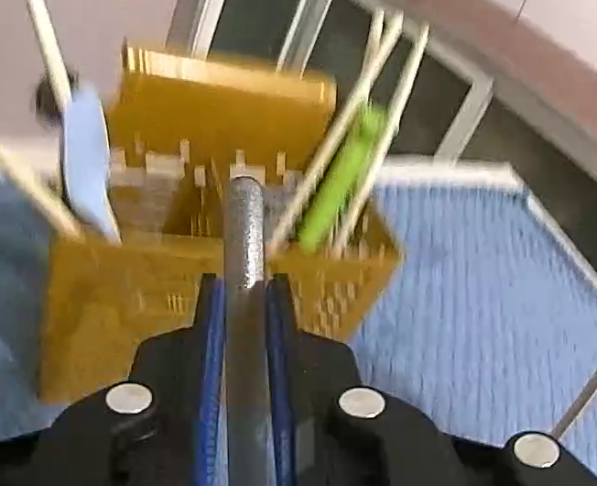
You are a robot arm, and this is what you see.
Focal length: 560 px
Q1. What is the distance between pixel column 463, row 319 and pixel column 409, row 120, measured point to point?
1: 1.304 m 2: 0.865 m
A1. 2

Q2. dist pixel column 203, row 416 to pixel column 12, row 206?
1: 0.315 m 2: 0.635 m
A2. 1

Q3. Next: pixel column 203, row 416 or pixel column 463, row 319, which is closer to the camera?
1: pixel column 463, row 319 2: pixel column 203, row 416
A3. 2

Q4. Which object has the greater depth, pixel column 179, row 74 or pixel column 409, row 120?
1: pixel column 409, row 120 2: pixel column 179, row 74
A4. 1

